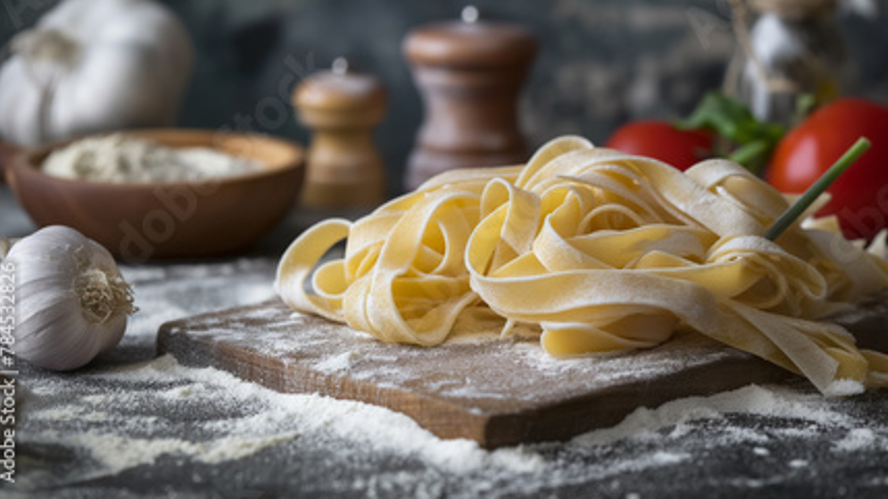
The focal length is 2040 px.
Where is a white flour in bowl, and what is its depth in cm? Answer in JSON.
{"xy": [139, 162], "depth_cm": 98.2}
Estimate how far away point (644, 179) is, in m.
0.827
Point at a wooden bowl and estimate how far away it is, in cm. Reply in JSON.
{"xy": [168, 201], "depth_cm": 94.5}
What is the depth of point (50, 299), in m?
0.783
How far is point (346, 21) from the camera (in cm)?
130.6
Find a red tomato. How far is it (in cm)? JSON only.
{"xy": [866, 177], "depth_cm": 98.2}
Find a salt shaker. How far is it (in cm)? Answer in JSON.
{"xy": [468, 94], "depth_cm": 108.5}
